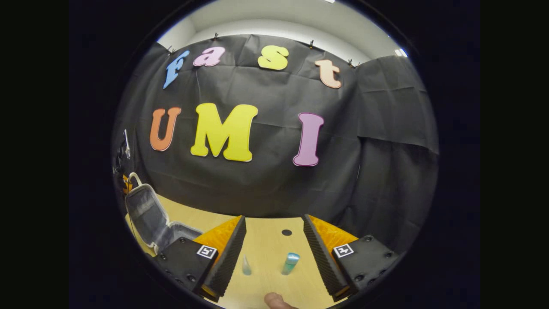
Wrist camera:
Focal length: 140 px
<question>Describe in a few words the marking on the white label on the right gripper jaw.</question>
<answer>Black square marker pattern</answer>
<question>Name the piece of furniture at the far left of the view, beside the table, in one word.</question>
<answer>Chair</answer>
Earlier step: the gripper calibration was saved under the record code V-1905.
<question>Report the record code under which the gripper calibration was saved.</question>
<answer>The gripper calibration was saved under the record code V-1905.</answer>
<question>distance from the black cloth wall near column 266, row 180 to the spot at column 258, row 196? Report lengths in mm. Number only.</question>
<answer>121</answer>
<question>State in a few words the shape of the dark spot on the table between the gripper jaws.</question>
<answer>Round, like a flat disc</answer>
